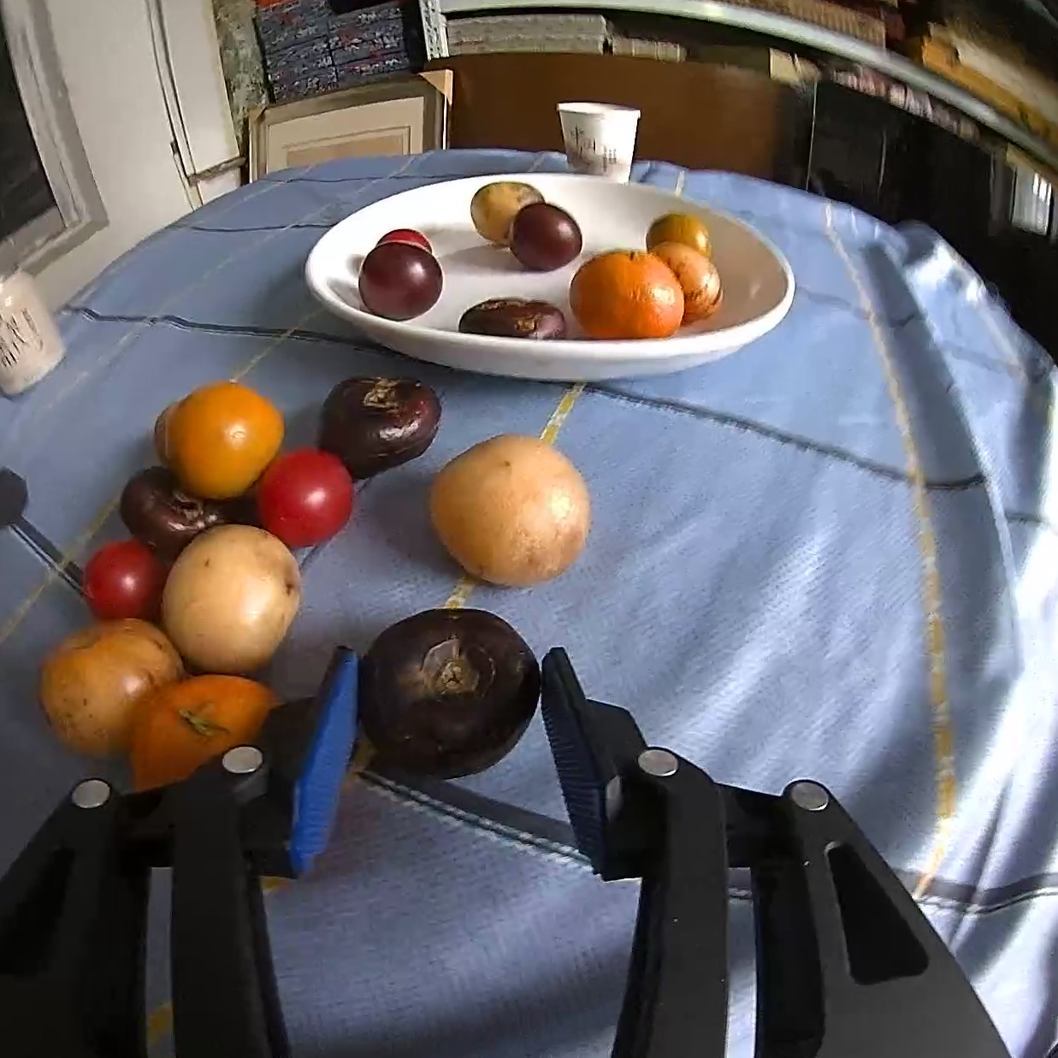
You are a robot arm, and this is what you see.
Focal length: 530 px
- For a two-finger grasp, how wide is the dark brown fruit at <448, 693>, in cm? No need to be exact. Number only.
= 4
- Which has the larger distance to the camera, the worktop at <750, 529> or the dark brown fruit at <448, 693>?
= worktop
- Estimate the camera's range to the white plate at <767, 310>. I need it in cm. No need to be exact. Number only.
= 18
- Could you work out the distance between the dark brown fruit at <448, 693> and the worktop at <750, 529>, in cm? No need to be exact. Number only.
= 12
